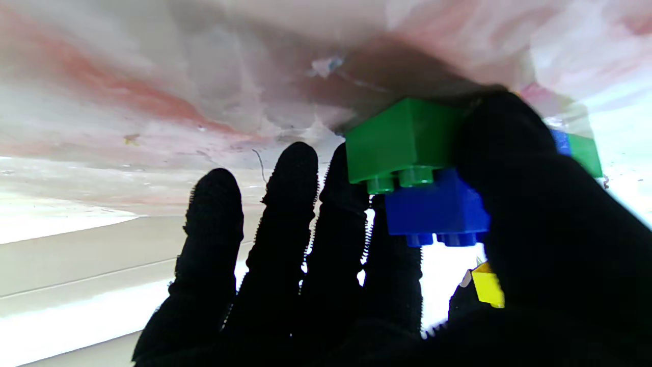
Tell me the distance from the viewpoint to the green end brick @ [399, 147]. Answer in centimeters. Approx. 8 centimeters.
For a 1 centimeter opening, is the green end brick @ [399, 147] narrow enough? No.
